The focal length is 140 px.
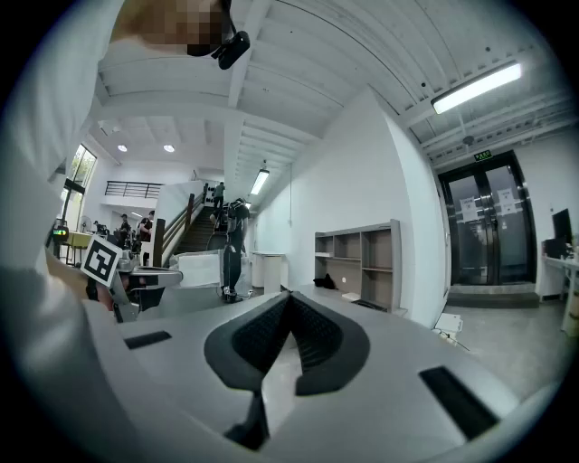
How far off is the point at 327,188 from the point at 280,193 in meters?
1.815

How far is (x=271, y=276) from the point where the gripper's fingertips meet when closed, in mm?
2315

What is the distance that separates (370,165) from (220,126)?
396.2 cm

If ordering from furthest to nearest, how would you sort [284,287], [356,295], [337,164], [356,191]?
[284,287] → [337,164] → [356,191] → [356,295]

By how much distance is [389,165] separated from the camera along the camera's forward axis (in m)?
0.918

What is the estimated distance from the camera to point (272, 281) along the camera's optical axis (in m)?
2.241

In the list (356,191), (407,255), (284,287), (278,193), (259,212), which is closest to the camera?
(407,255)

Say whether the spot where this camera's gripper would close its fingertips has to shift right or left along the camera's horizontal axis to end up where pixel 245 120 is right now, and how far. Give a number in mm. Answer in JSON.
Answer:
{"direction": "left", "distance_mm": 706}

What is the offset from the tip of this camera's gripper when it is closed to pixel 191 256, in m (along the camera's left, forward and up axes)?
(0.209, 0.144, -0.011)

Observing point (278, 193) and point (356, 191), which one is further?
point (278, 193)

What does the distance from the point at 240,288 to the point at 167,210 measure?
9.342ft

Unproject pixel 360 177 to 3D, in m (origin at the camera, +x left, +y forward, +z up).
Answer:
(-0.655, 1.192, 0.471)

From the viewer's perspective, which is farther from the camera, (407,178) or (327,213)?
(327,213)

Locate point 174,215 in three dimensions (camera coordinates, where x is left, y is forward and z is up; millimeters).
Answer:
(3465, 3269, 323)

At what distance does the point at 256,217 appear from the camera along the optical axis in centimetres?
552.0

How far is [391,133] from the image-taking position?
2.860 feet

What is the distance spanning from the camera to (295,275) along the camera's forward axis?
7.321ft

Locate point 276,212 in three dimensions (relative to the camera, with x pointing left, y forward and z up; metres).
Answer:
(0.396, 3.377, 0.344)

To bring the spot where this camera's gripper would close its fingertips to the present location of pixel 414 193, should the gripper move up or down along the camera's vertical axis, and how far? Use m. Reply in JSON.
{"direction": "up", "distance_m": 0.312}

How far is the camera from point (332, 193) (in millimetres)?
1567

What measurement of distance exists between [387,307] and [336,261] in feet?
2.235

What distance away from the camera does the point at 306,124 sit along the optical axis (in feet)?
5.658

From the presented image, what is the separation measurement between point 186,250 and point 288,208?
3.212m

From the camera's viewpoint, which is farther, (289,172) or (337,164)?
(289,172)

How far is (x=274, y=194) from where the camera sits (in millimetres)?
3684

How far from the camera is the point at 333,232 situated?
134.5 cm

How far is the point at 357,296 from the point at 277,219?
2527 millimetres
